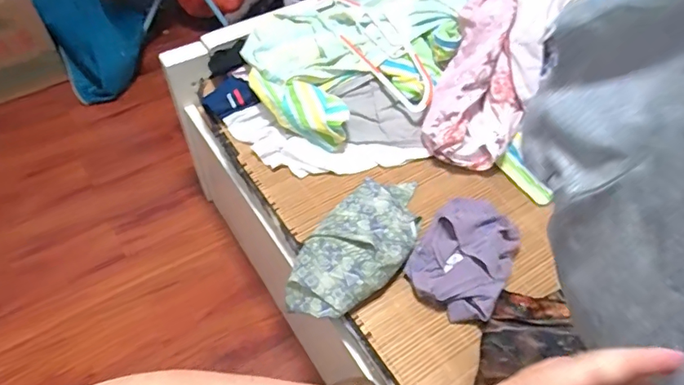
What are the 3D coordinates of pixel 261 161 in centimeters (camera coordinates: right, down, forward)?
(-15.6, -6.0, 96.1)

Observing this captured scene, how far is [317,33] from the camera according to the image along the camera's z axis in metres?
1.05

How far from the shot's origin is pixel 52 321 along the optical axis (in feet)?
3.85

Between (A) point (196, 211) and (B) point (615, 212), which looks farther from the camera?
(A) point (196, 211)

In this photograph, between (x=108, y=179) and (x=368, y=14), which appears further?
(x=108, y=179)

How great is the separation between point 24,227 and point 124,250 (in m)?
0.30

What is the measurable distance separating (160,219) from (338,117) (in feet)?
2.38

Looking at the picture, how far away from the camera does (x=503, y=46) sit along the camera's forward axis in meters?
0.89

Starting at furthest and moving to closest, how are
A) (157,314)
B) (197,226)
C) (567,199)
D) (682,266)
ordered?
(197,226), (157,314), (567,199), (682,266)

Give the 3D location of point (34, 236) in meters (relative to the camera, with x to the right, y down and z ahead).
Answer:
(-0.840, 0.119, 1.350)

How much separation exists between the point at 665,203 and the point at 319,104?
0.69 m

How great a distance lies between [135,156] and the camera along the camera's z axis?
1.55 m

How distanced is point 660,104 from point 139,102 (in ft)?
5.37

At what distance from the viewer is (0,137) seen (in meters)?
1.59

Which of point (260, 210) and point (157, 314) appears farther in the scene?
point (157, 314)

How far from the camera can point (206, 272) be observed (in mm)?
1294

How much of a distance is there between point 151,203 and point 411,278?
0.93m

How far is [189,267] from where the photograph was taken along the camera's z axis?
130.4cm

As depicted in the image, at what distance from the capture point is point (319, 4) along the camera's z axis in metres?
1.15

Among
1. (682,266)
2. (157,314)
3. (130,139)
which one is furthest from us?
(130,139)

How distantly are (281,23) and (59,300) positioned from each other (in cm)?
85.9

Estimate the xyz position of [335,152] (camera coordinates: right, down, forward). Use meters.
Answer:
(-0.014, -0.077, 0.967)

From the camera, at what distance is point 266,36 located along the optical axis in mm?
1013
